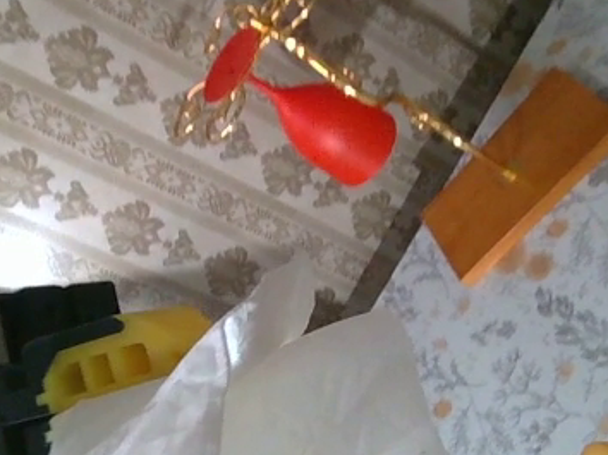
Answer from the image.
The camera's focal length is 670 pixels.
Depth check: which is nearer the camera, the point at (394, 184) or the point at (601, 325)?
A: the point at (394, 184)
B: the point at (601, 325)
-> B: the point at (601, 325)
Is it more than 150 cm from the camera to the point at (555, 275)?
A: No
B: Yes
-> A: No
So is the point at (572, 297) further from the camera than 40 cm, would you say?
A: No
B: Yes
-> B: Yes
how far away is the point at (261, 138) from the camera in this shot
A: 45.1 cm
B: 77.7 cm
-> B: 77.7 cm
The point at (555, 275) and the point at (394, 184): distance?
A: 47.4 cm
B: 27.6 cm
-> B: 27.6 cm
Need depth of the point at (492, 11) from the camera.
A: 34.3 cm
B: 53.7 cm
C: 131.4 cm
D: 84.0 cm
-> D: 84.0 cm
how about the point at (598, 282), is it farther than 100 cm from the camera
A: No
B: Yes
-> A: No
